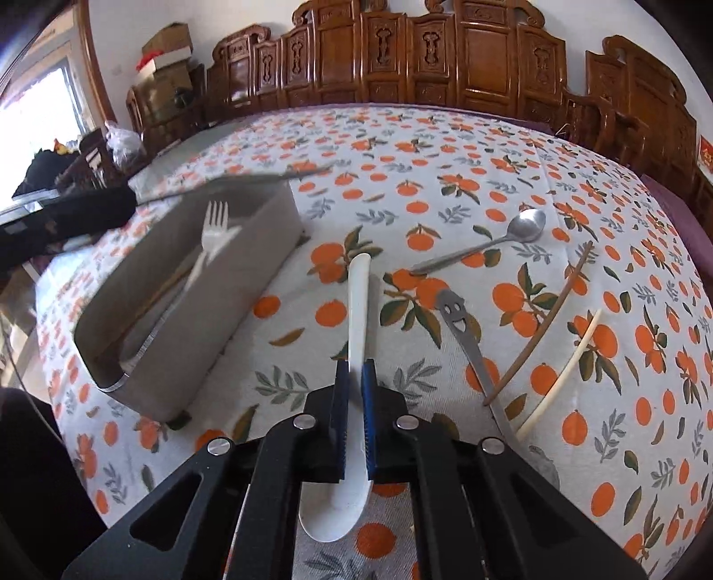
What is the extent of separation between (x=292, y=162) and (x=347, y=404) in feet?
1.188

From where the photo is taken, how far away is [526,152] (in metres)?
0.325

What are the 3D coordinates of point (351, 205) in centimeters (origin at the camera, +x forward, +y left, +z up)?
(25.7, 0.4, 9.4)

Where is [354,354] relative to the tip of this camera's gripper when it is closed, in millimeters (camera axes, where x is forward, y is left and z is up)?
(2, 1, 11)

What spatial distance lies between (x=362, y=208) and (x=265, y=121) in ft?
1.935

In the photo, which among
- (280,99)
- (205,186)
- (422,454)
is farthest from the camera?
(280,99)

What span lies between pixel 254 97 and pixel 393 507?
187.1cm

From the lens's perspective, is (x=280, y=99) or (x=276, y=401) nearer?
(x=276, y=401)

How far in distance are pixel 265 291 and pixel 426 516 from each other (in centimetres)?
18.3

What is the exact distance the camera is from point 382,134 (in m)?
0.391

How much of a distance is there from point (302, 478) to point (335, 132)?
502 millimetres

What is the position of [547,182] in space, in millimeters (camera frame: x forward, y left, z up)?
(264, -248, 152)

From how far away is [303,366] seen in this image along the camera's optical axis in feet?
0.516

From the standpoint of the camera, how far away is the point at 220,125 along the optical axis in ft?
4.293

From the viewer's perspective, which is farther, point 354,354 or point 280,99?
point 280,99

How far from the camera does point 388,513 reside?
101mm

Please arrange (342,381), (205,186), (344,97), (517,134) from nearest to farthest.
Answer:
(342,381), (205,186), (517,134), (344,97)

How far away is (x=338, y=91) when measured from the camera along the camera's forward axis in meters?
1.067

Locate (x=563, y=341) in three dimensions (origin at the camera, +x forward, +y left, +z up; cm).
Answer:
(14.1, -13.7, -2.6)

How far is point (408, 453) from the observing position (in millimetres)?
70

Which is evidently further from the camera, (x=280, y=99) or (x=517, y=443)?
(x=280, y=99)

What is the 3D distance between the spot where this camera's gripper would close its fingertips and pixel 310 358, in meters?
0.042

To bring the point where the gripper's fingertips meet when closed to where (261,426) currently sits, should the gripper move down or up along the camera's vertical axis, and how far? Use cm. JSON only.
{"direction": "down", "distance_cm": 3.3}

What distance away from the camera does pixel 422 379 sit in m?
0.143

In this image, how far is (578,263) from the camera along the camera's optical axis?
0.576ft

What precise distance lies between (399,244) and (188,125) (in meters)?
1.983

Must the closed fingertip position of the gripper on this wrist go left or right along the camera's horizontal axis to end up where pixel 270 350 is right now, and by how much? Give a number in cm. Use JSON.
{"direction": "left", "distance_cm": 5.5}
